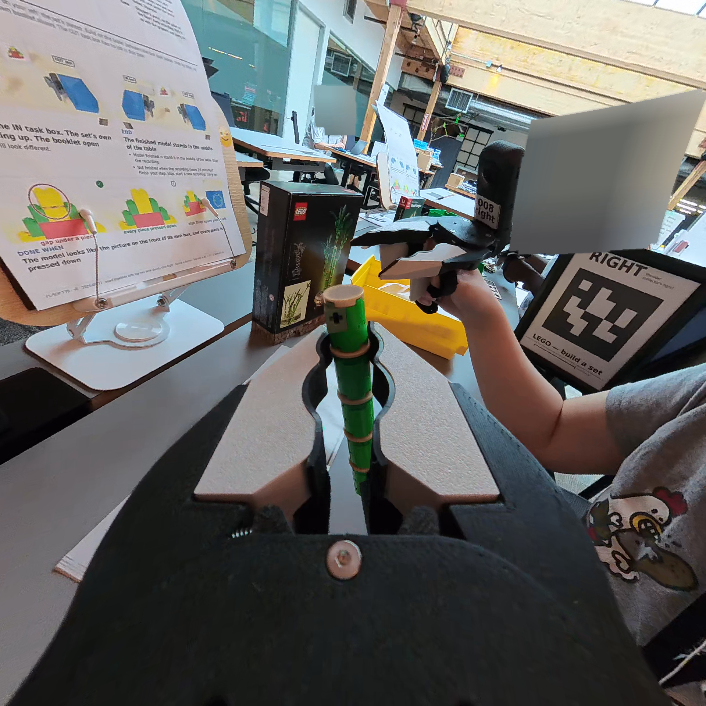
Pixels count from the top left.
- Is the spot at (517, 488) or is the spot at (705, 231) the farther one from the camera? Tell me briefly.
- That's the spot at (705, 231).
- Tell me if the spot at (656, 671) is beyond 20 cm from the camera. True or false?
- True
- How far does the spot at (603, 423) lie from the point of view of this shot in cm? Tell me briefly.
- Its depth is about 39.1 cm.
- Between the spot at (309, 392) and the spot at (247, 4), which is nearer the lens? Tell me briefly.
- Looks like the spot at (309, 392).
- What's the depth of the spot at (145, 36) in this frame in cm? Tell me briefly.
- The camera is 32.6 cm from the spot at (145, 36).
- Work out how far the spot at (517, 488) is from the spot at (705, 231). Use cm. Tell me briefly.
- They're about 417.1 cm apart.
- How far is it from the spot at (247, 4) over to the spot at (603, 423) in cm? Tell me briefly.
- Roughly 637.7 cm in a straight line.
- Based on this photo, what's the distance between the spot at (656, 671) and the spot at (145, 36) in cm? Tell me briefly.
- I'd say 78.9 cm.
